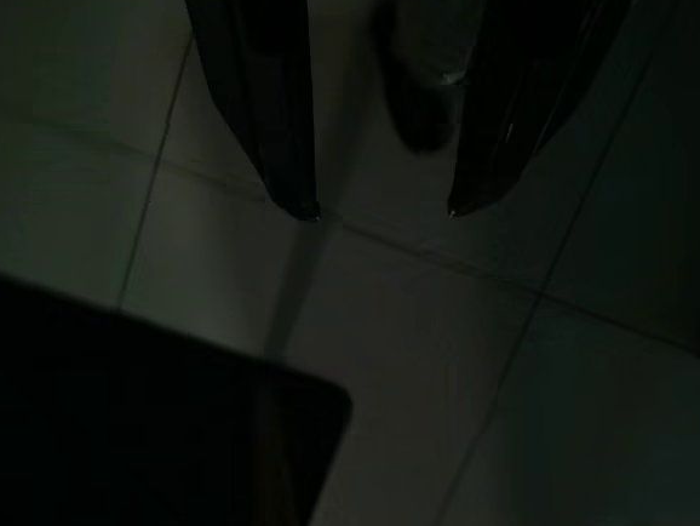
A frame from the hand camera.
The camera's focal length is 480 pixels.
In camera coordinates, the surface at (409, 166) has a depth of 65 cm.
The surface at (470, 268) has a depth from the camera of 69 cm.
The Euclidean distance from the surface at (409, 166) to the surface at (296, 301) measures 25 cm.
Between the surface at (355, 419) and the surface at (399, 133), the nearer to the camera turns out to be the surface at (399, 133).
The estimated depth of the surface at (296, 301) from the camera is 70 cm.
